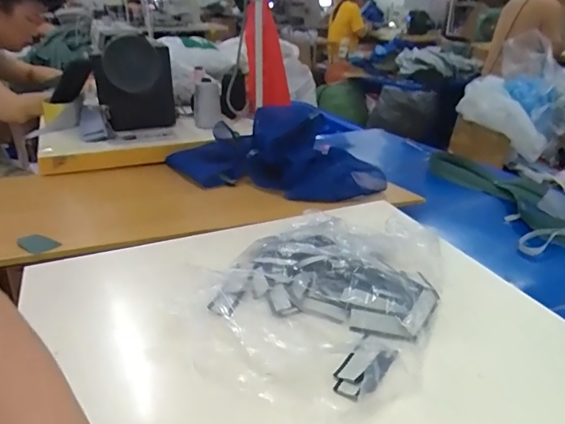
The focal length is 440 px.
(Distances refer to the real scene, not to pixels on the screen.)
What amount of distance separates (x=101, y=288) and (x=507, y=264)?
59.8 cm

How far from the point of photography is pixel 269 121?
0.813 meters

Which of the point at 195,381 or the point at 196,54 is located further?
the point at 196,54

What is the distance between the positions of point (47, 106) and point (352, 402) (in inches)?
41.38

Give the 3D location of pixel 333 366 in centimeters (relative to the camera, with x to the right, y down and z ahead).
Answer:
(4.6, 13.9, 39.2)

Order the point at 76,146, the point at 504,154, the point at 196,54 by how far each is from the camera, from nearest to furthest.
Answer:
the point at 76,146, the point at 504,154, the point at 196,54

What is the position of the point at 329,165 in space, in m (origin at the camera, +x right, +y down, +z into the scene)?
(0.088, -0.086, 0.806)

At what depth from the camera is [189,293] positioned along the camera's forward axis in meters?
0.473

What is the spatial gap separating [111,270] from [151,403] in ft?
0.742

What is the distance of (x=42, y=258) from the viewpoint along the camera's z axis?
0.548m

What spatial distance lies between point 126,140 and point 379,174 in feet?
1.904

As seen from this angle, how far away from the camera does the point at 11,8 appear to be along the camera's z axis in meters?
1.169

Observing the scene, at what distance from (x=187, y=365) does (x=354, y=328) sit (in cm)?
16.4

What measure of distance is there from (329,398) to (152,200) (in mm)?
529

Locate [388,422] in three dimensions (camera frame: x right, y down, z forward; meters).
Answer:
(0.086, 0.169, 0.351)

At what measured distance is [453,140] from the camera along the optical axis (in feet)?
7.525

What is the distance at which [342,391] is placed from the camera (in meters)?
0.372

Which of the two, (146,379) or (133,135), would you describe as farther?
(133,135)

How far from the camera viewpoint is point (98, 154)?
0.891 metres

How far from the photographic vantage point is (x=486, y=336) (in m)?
0.445

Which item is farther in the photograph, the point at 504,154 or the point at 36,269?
the point at 504,154

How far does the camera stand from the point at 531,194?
88.7cm

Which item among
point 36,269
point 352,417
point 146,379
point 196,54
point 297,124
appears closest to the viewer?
point 352,417
